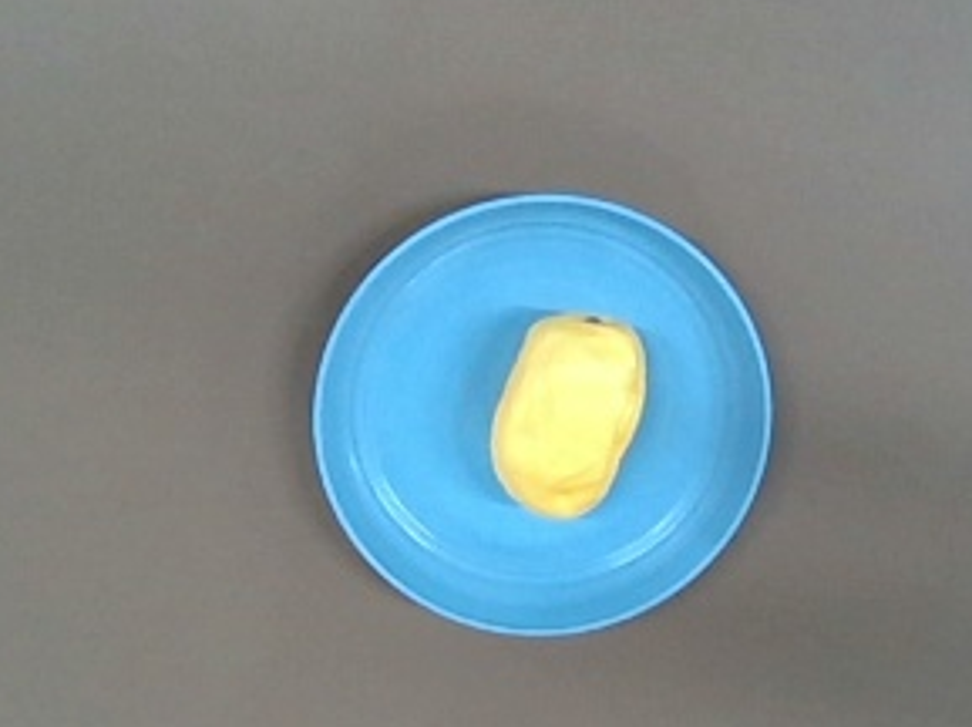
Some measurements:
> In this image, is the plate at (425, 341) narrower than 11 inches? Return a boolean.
True
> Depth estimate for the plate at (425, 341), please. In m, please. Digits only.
0.567
